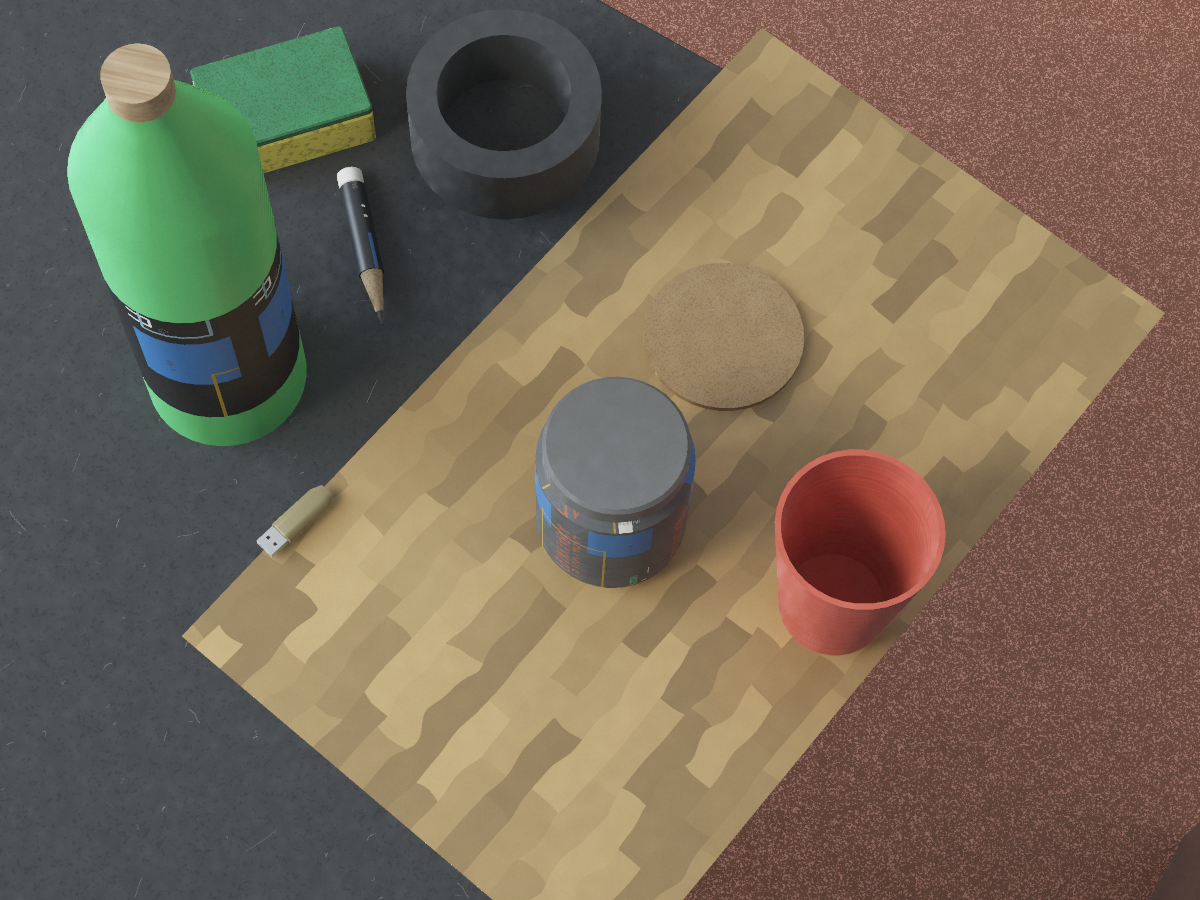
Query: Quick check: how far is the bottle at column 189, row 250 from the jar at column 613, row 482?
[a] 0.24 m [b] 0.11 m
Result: a
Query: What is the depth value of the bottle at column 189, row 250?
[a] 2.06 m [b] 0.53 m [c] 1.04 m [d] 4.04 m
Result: c
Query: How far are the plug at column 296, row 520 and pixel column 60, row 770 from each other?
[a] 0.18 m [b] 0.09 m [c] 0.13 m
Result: a
